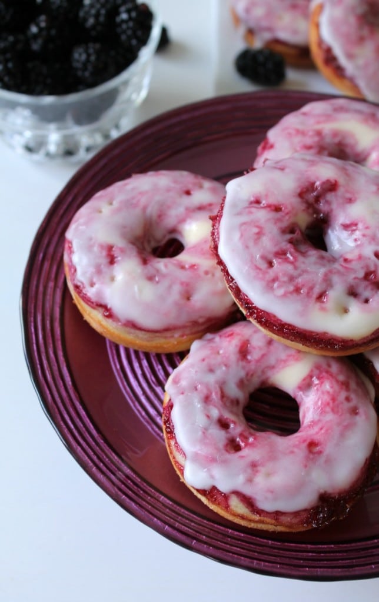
* **lens-to-glazed donut at <269, 456> distance:** 36.3 cm.
* **viewer distance to the spot at <72, 390>:** 39.8 cm.
* **closer to viewer the single blackberry at <261, 66> vs the spot at <276, 418>:** The spot at <276, 418>.
* **spatial distance the single blackberry at <261, 66> to the spot at <72, 390>:** 20.4 cm.
* **camera depth of the spot at <173, 189>:** 41.5 cm.
* **depth reading for the spot at <33, 118>:** 47.4 cm.
